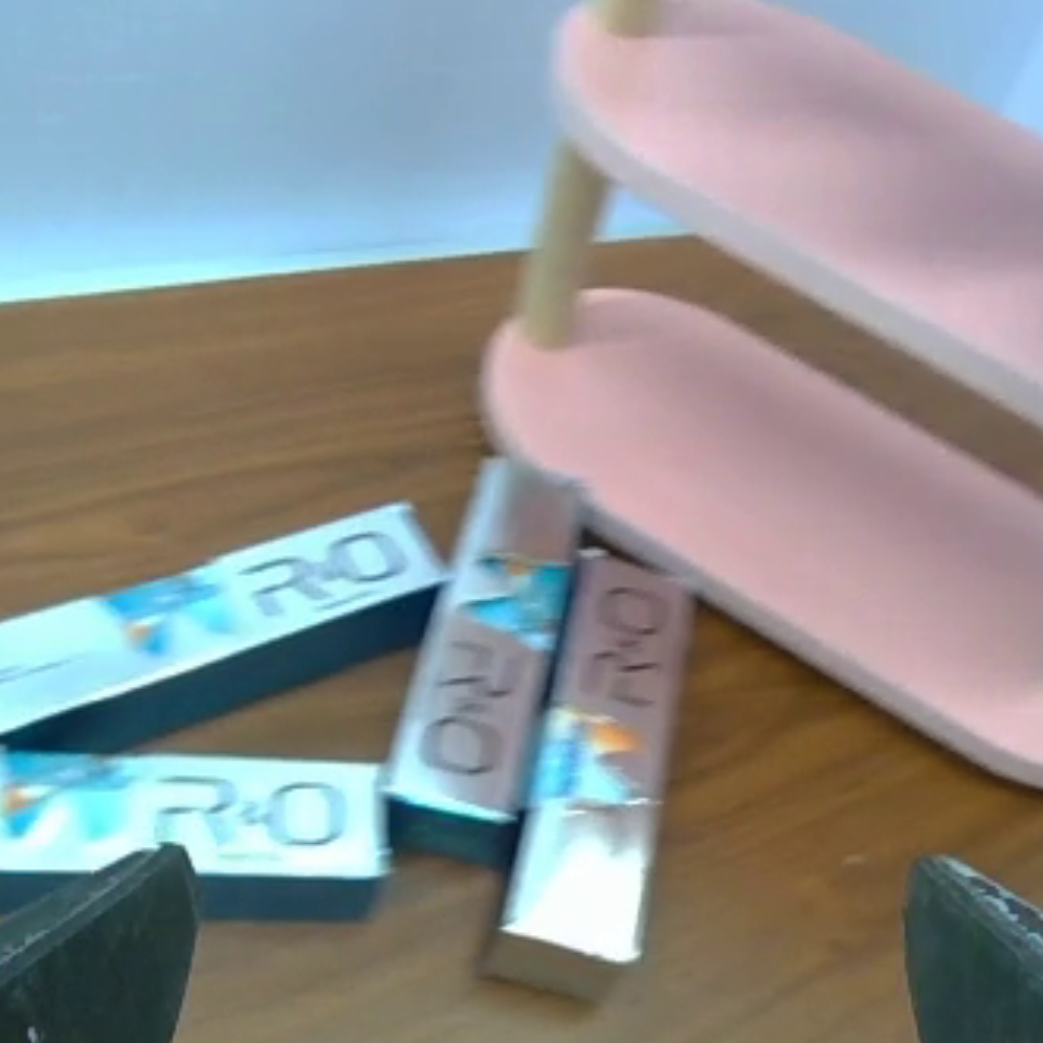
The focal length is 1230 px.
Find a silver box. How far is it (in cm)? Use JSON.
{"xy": [570, 934], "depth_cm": 42.8}
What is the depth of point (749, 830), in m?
0.524
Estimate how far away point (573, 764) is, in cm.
47.2
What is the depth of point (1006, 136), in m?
0.534
